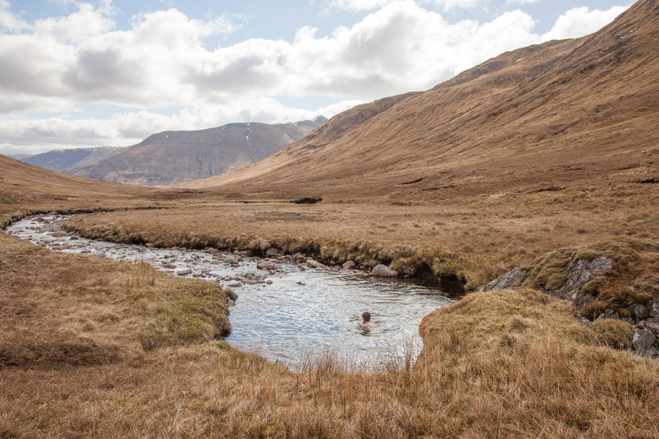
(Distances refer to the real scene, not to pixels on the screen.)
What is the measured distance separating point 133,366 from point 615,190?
5302 centimetres

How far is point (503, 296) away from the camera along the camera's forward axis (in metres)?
12.4

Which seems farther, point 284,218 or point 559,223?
point 284,218

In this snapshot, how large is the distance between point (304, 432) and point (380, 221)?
3598 centimetres

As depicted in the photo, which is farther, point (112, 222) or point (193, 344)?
point (112, 222)

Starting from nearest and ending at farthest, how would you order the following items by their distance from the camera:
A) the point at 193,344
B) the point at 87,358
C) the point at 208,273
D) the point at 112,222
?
the point at 87,358 < the point at 193,344 < the point at 208,273 < the point at 112,222

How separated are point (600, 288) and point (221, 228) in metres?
34.1

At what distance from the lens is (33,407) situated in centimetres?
556

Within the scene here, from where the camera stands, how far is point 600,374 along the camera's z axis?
5698mm

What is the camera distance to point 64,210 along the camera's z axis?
62.9 metres

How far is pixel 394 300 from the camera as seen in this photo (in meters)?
17.6

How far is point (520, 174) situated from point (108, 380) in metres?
75.7

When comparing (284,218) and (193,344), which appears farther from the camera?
(284,218)

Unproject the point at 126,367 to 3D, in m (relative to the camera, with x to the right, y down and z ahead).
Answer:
(-5.37, 3.91, 8.68)

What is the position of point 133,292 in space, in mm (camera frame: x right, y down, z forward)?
(-8804, 3278, 14717)

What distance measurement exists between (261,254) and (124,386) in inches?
896

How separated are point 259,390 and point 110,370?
182 inches

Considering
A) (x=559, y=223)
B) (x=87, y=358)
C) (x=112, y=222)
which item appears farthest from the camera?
(x=112, y=222)

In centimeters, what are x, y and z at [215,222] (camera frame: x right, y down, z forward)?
(-1442, 44, 4164)

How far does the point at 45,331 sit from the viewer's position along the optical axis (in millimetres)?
9740

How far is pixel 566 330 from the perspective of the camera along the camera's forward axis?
30.1ft

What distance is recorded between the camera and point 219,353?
34.5 feet

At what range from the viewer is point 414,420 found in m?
5.16
